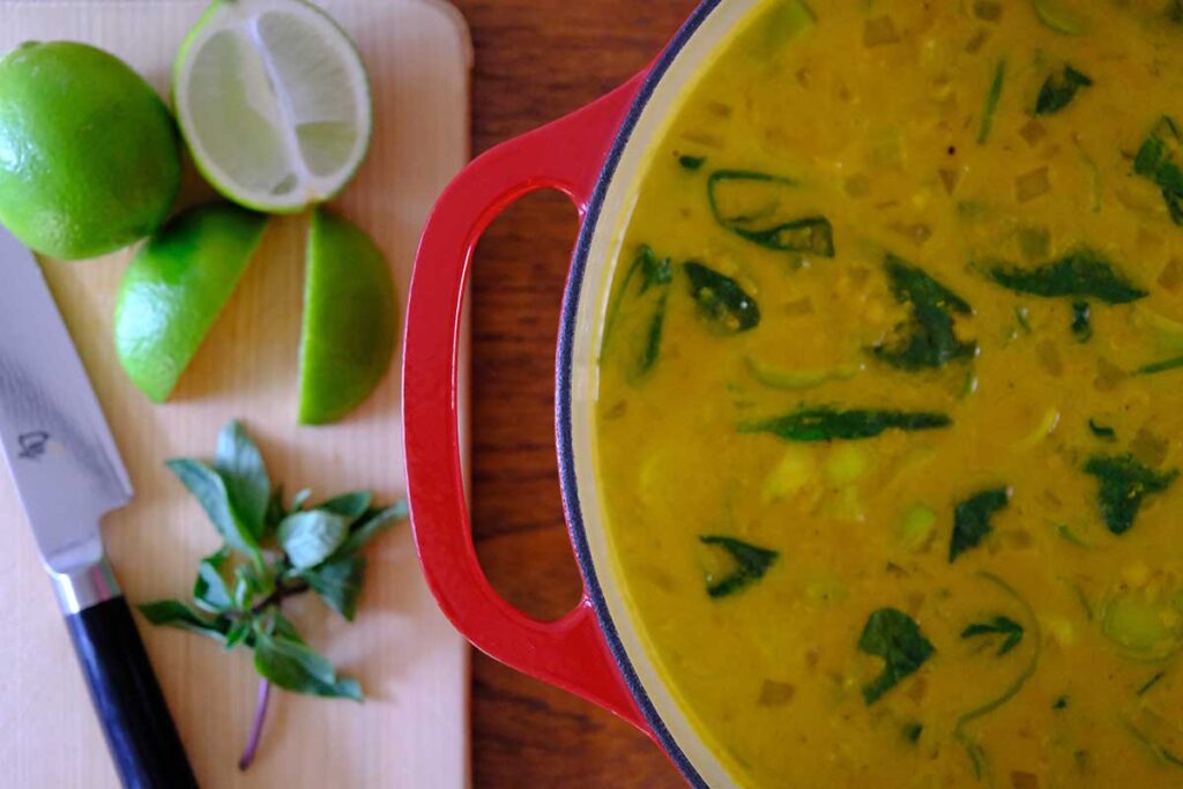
Operator: Would you say the halved lime at [344, 319] is behind point [647, 157], depth-wise, from the camera's view? Reply YES or NO.
Robot: YES
Operator: Out of point [527, 527] and point [625, 382], which one is the farther away?
Robot: point [527, 527]
Operator: How far from the camera would you say the spinach leaf in soup at [843, 425] is?
Robot: about 0.351 m
Operator: the depth at the pot handle at [436, 404]?
Robot: about 0.358 m
Operator: Work out how far the pot handle at [436, 404] is from the spinach leaf in soup at [843, 425].
Robot: about 0.091 m
Operator: Distance of point [771, 365] from the lens?
Robot: about 0.349 m
